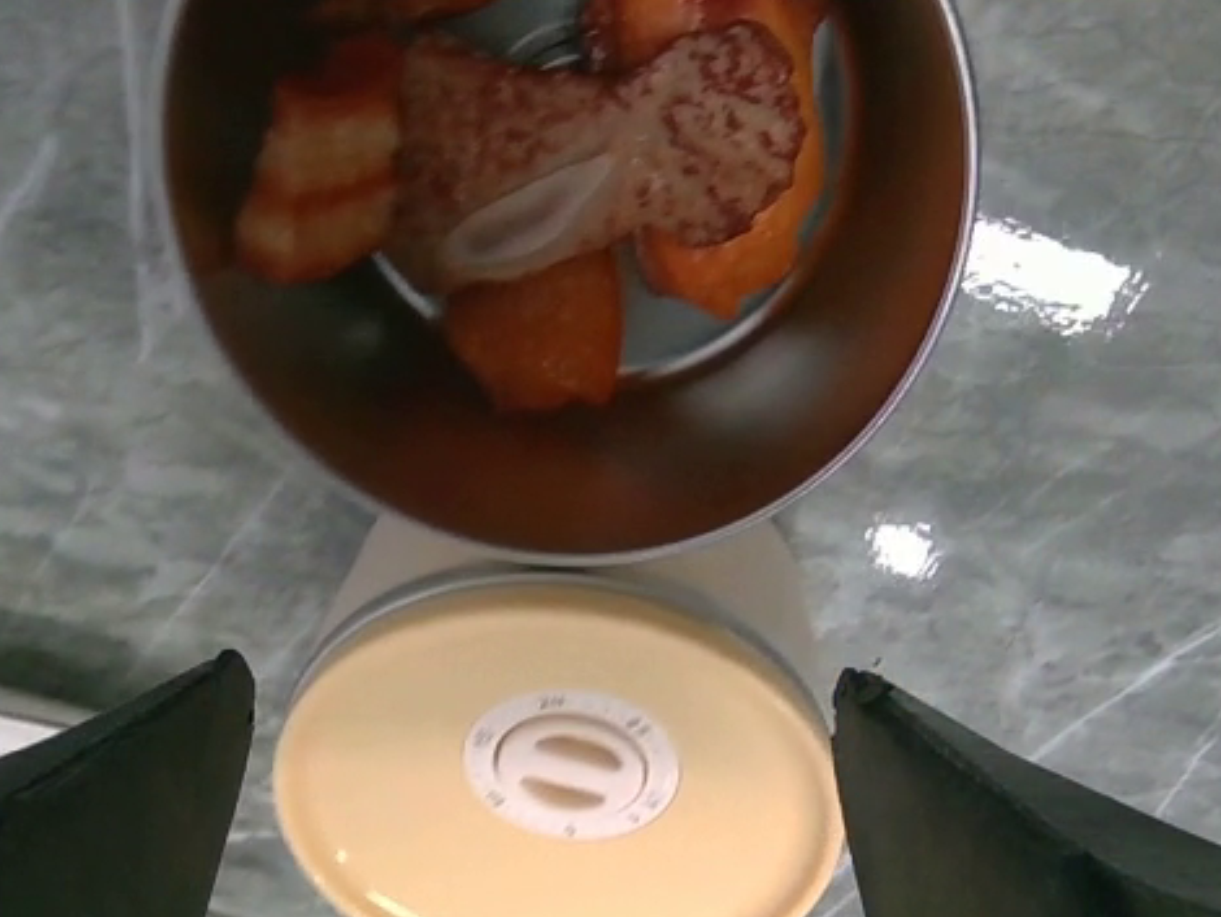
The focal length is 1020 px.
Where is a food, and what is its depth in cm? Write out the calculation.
Location: (528, 167)
Edges: (399, 165), (799, 146)
Span in pixels = √((799 - 399)² + (165 - 146)²) = 400 px
Real span ≈ 7.0 cm
Distance from the camera = focal length × real span / span in pixels = 1020 × 7.0 / 400 = 17.9 cm
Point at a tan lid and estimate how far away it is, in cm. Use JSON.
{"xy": [552, 785], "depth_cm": 20.5}
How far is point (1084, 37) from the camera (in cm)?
18.0
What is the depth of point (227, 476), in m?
0.25
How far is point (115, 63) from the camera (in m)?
0.20
